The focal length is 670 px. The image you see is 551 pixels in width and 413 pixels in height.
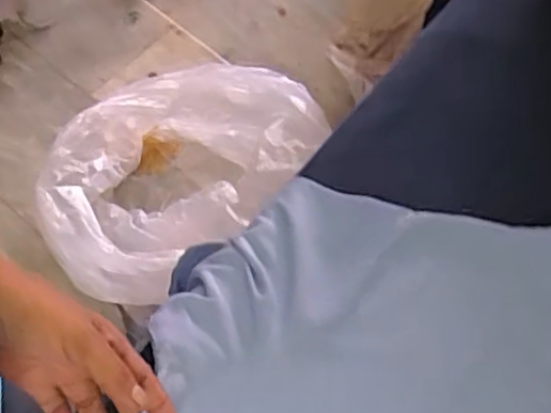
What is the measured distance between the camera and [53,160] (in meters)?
1.111

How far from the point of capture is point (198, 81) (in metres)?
1.283

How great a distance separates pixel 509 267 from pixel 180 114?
943mm

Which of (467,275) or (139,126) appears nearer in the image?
(467,275)

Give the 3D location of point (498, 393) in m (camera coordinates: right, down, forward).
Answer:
(0.138, 0.118, 0.460)

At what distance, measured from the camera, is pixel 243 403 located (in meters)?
0.430

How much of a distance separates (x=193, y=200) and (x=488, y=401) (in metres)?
0.727

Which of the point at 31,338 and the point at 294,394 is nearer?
the point at 31,338

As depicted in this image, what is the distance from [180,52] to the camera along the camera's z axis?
156.9cm

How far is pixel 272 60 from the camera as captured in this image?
1.676 metres

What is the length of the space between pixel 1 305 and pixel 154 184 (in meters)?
1.032

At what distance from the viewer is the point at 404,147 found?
0.550m

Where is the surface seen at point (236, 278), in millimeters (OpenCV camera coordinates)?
(-28, 48, 460)

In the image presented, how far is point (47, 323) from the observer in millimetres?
341

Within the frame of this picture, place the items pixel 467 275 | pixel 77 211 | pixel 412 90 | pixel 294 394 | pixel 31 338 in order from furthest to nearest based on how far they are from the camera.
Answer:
1. pixel 77 211
2. pixel 412 90
3. pixel 467 275
4. pixel 294 394
5. pixel 31 338

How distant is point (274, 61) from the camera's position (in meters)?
1.680

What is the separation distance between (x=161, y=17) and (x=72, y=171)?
646 mm

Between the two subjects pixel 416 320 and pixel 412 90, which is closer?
pixel 416 320

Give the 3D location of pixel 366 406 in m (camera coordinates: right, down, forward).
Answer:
(0.055, 0.125, 0.442)

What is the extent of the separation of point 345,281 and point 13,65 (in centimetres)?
128.5

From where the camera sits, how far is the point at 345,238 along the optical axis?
1.576 ft

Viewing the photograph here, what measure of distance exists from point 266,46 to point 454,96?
45.88 inches

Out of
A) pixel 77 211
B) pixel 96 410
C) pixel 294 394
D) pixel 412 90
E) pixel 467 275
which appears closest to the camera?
pixel 96 410
